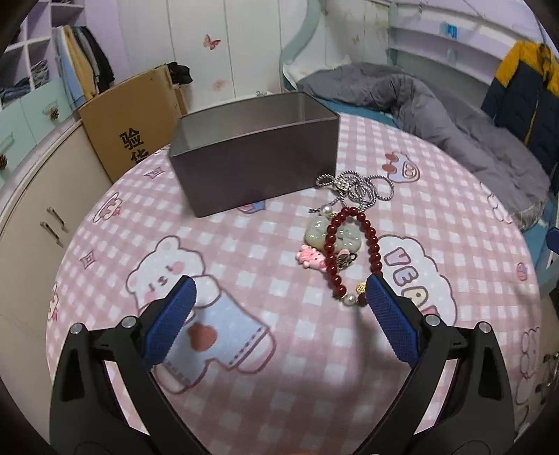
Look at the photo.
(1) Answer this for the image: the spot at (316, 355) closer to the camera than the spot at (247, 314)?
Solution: Yes
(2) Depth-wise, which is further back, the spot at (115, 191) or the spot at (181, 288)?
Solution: spot at (115, 191)
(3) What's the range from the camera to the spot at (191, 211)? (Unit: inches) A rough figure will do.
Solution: 8
